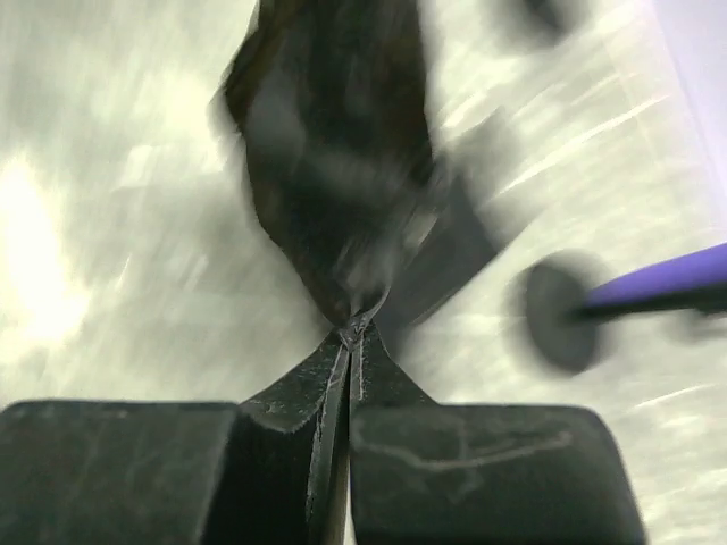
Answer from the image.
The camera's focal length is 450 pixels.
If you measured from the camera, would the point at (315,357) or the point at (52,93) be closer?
The point at (315,357).
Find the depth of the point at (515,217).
Roughly 45.2cm.
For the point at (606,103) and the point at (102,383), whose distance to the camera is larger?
The point at (606,103).
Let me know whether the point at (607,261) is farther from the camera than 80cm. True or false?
False.
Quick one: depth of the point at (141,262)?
Roughly 31.8cm.
